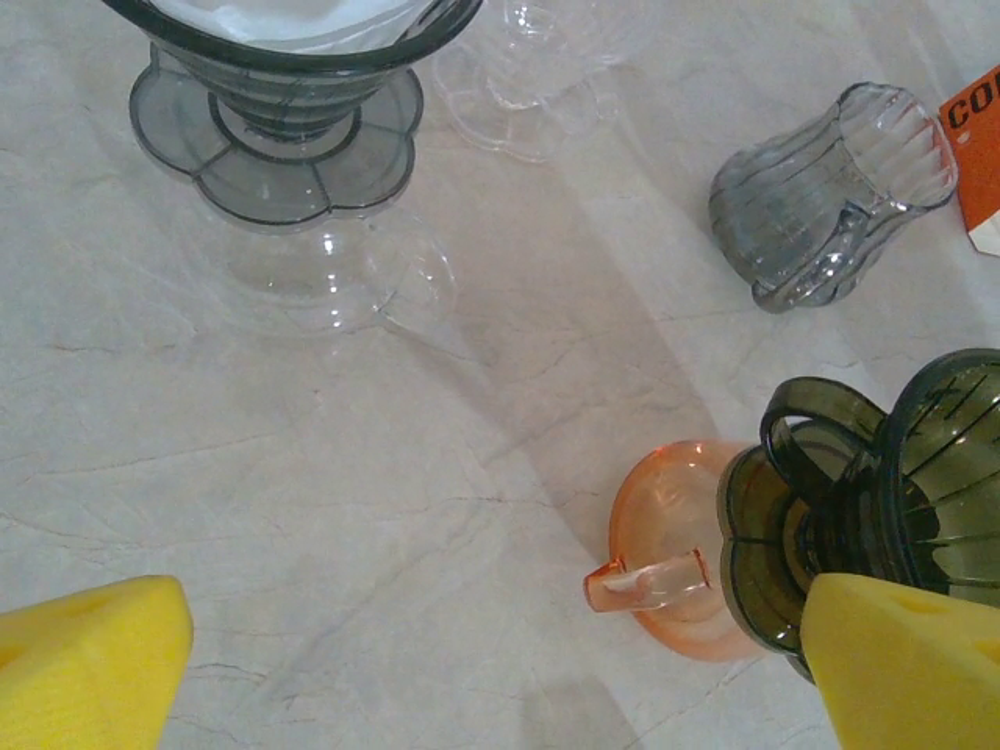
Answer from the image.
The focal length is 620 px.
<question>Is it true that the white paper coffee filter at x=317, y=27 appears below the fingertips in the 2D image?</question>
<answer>No.</answer>
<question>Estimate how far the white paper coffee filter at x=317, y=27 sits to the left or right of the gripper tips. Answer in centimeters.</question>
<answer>My estimate is 3.7 cm to the left.</answer>
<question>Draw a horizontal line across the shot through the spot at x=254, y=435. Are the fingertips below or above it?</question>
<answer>In the shot, the fingertips are below the spot at x=254, y=435.</answer>
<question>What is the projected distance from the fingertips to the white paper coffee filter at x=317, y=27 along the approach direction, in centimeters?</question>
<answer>8.0 cm from the fingertips.</answer>
